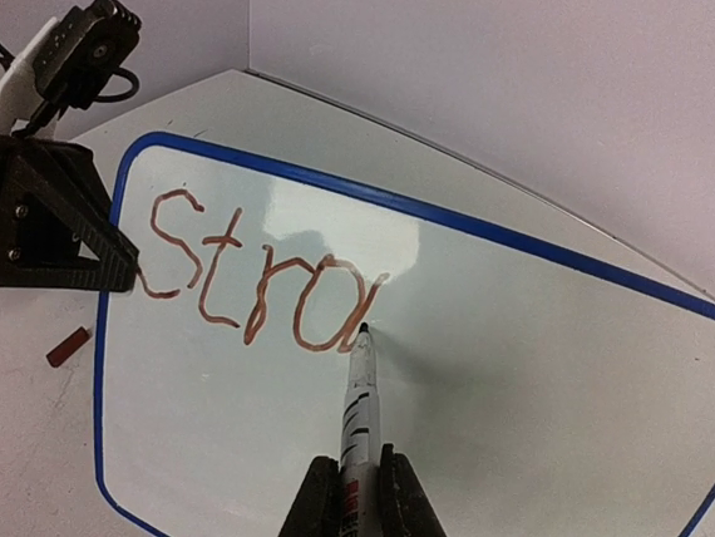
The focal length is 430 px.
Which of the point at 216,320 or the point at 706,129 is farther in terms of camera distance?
the point at 706,129

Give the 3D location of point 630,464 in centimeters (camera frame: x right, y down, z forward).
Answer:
(11.1, 8.1, 14.0)

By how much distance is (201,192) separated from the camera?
148 mm

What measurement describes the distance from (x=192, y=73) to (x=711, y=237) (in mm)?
827

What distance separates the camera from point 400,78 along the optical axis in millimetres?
587

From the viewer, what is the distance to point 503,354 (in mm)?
140

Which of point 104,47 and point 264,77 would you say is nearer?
point 104,47

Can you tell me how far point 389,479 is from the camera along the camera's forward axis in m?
0.081

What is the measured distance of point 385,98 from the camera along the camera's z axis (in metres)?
0.623

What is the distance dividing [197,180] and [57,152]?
8.7cm

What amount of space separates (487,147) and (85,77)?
20.38 inches

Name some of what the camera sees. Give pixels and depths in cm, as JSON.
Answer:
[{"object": "marker", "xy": [359, 413], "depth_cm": 10.3}]

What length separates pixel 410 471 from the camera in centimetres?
8.4

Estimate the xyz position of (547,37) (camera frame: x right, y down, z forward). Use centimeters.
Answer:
(22.6, -27.3, 42.9)

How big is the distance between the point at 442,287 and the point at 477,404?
4.5 centimetres

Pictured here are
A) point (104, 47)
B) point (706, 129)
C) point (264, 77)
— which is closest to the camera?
point (104, 47)

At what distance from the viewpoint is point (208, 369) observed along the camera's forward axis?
0.163 m

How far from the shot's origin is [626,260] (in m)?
0.450
